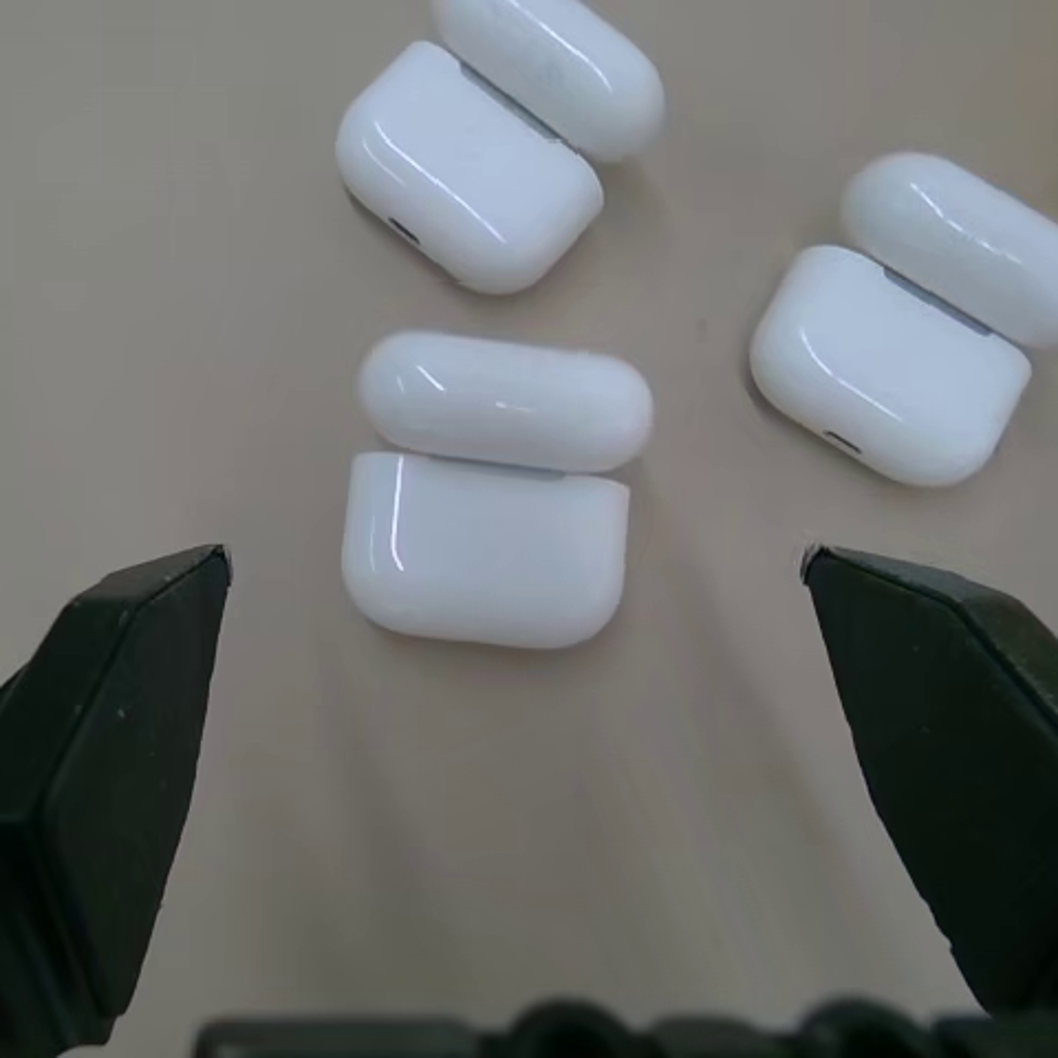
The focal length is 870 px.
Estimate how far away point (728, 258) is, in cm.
16.8
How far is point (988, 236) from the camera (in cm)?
14.3
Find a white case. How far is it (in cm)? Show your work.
Location: (880, 353)
Edge pixels: (834, 443), (1010, 197)
Apparent size = √((1010 − 834)² + (443 − 197)²) = 302 px
Physical size ≈ 5.0 cm
Distance = focal length × physical size ÷ apparent size = 870 × 5.0 ÷ 302 = 14.4 cm
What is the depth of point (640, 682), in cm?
14.7
